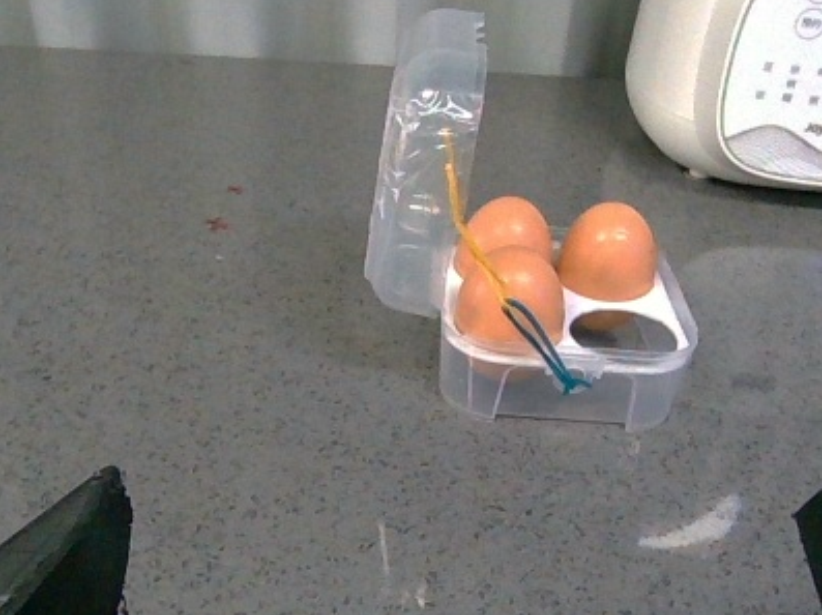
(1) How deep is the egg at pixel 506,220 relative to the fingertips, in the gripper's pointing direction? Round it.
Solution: Estimated 10 inches.
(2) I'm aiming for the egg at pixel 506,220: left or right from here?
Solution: Easy: right.
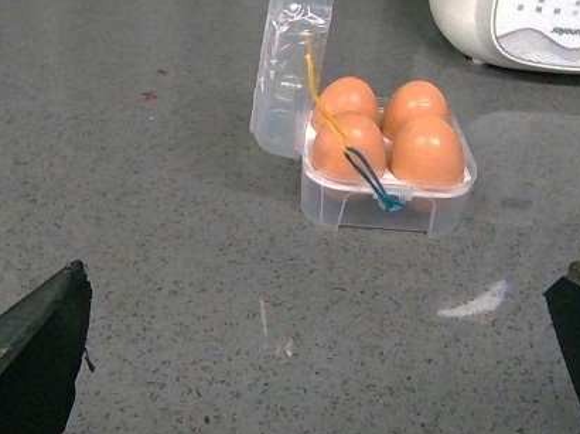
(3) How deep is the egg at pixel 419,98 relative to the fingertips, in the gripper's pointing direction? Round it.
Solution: Estimated 10 inches.
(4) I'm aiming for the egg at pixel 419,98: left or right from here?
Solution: Easy: right.
